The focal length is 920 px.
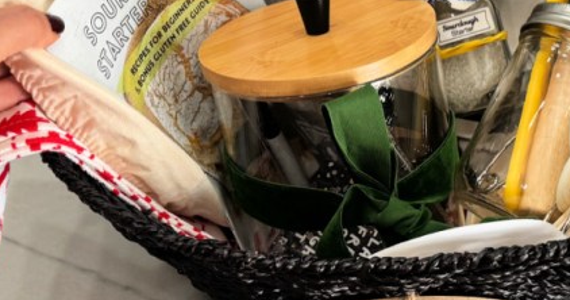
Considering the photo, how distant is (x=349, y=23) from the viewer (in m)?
0.53

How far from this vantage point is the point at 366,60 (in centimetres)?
49

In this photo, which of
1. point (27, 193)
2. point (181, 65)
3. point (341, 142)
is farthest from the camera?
point (27, 193)

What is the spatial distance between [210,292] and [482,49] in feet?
0.75

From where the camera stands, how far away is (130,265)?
0.66 m

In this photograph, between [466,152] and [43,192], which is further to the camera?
[43,192]

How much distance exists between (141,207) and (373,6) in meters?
0.18

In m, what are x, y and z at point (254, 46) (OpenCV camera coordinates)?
(-0.02, -0.06, 0.52)

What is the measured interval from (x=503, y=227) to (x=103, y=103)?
8.8 inches

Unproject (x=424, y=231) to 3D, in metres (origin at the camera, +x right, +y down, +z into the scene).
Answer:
(0.08, 0.05, 0.51)

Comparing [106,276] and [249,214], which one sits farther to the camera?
[106,276]

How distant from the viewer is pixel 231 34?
55 cm

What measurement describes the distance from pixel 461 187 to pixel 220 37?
0.17m

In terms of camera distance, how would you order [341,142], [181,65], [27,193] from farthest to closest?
[27,193] > [181,65] > [341,142]

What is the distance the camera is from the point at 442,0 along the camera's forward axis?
57 centimetres

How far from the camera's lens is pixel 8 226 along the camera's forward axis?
71 centimetres

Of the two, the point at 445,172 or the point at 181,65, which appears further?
the point at 181,65

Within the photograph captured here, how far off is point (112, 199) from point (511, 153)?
0.23 meters

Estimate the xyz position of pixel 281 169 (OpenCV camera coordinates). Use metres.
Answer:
(0.00, 0.01, 0.57)

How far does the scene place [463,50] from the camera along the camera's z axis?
580 mm

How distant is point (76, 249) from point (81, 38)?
204mm

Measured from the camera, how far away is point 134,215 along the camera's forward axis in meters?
0.50

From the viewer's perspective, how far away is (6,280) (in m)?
0.67
